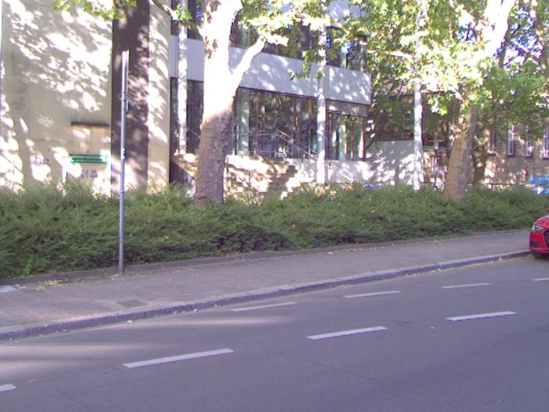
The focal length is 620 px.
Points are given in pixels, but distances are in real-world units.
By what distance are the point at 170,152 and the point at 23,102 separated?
233 inches

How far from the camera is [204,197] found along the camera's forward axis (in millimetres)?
11413

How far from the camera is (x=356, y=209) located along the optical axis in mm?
14667

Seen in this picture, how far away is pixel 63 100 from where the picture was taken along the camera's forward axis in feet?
55.5

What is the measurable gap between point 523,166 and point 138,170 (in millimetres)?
44477

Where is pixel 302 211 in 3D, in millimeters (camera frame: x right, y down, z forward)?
(572, 92, 13640)

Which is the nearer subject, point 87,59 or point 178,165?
point 87,59

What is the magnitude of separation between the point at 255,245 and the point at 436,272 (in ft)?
10.5

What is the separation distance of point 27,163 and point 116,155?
2.81 m

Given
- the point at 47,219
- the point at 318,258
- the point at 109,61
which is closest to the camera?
the point at 47,219

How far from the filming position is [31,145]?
53.5 feet

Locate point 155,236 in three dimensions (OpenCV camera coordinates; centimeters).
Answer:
(-193, 47, 988)

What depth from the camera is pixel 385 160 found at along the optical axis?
45.5 meters

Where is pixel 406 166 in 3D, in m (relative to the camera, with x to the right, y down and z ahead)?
(9.03, -2.66, 44.40)

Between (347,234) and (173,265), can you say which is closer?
(173,265)

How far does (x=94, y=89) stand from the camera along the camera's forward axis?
17559 millimetres

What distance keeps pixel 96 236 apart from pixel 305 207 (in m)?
5.59

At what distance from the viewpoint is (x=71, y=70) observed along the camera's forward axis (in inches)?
671

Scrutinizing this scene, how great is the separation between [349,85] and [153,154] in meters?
17.2

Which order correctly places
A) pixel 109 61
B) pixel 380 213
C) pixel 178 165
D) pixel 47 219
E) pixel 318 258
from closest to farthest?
1. pixel 47 219
2. pixel 318 258
3. pixel 380 213
4. pixel 109 61
5. pixel 178 165

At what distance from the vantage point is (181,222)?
10624mm

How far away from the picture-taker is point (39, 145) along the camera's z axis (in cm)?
1645

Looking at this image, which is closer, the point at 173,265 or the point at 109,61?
the point at 173,265
